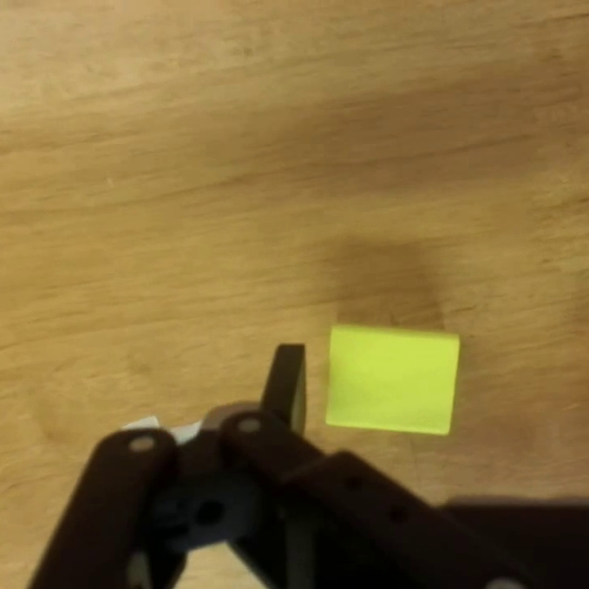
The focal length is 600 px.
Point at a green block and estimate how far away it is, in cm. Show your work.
Location: (392, 365)
Endpoints: (330, 374), (455, 384)
Size in pixels = √((455 − 330)² + (384 − 374)²) = 125 px
Actual size ≈ 3.3 cm
Distance = focal length × actual size ÷ size in pixels = 600 × 3.3 ÷ 125 = 15.8 cm
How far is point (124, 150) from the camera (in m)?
0.179
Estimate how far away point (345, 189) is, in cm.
17.9
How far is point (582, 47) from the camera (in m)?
0.169
